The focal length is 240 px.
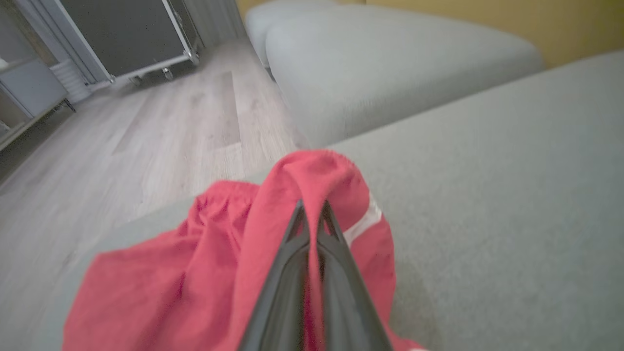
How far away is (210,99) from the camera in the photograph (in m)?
1.556

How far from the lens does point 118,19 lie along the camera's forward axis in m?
1.677

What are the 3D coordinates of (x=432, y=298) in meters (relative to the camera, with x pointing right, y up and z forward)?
(0.084, -0.079, 0.165)

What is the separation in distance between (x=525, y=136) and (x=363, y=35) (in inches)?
23.51

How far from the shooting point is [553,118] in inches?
11.15

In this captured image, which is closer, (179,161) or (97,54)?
(179,161)

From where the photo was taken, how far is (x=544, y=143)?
0.823 feet

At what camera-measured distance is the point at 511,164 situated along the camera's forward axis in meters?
0.237

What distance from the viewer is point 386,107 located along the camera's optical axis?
0.490 m

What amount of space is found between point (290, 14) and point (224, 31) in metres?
1.902

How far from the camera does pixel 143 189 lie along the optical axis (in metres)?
0.981

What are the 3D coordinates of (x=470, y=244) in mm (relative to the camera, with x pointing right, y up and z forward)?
(125, -46, 186)

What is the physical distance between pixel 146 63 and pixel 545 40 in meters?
2.457

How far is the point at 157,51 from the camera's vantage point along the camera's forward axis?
1876mm

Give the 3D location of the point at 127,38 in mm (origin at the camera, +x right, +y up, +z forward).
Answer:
(-1424, 1143, 1764)

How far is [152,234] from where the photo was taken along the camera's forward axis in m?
0.274

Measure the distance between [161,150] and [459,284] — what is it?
1.365 m

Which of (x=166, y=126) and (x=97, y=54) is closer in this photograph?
(x=166, y=126)

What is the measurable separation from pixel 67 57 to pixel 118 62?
123.8 cm

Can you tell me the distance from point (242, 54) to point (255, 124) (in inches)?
56.68

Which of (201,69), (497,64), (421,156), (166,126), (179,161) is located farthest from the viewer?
(201,69)

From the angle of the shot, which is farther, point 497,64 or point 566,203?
point 497,64

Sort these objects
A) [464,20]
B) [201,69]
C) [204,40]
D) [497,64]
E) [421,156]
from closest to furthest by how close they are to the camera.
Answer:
[421,156] → [497,64] → [464,20] → [201,69] → [204,40]
